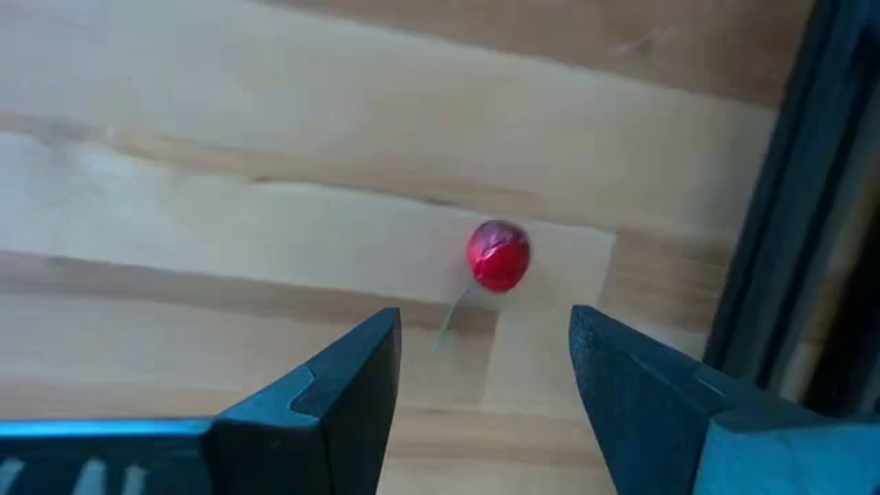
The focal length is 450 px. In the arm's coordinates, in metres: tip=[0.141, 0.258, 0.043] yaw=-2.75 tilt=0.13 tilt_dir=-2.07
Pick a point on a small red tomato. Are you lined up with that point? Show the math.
Small red tomato: at (499, 252)
Going straight down, the gripper lands at: (457, 256)
Offset right in the picture ≈ 0.013 m
Offset up in the picture ≈ 0.005 m
Picture right, in the arm's axes = (cos(yaw), sin(yaw)) = (cos(-2.75), sin(-2.75)) = (-0.924, -0.382)
Picture up, in the arm's axes = (-sin(yaw), cos(yaw)) = (0.382, -0.924)
Move = offset right * picture right + offset up * picture up = 0.013 * (-0.924, -0.382) + 0.005 * (0.382, -0.924) = (-0.010, -0.010) m
Goal = tip + move = (0.141, 0.258) + (-0.010, -0.010) = (0.131, 0.248) m
Length of the move = sqrt((-0.010)^2 + (-0.010)^2) = 0.014 m
Lined up (within 0.02 m)? 0.014 < 0.02, so yes
